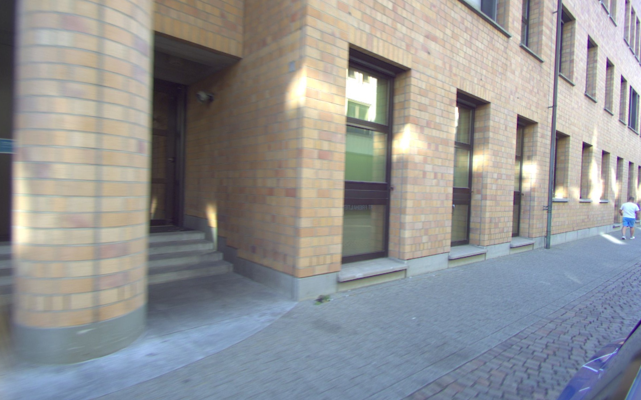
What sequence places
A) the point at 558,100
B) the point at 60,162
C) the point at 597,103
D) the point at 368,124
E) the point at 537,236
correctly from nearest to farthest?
the point at 60,162
the point at 368,124
the point at 537,236
the point at 558,100
the point at 597,103

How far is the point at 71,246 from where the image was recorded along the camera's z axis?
273cm

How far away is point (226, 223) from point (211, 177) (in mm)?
1010

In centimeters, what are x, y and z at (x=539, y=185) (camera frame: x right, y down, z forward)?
(621, -41, 988)

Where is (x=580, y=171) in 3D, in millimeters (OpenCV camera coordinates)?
(9193, -970, 12359)

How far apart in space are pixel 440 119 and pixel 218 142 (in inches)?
161

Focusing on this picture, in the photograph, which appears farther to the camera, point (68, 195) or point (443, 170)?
point (443, 170)

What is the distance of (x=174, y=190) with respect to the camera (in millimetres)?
7494

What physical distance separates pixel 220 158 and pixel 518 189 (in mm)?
8329

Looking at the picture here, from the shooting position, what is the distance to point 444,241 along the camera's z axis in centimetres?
668

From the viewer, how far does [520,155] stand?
9970mm

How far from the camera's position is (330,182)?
15.5 ft

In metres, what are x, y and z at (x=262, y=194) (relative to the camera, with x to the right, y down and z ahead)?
(-0.86, -0.08, 5.13)

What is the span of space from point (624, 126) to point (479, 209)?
563 inches

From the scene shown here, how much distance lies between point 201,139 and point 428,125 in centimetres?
429

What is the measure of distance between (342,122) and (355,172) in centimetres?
108

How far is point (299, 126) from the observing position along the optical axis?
176 inches

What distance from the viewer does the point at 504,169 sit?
833 cm

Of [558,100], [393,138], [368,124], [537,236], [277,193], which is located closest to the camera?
[277,193]

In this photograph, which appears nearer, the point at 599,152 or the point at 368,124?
the point at 368,124

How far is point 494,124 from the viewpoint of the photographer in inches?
310

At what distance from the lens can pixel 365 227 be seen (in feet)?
19.8

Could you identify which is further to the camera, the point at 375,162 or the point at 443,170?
the point at 443,170
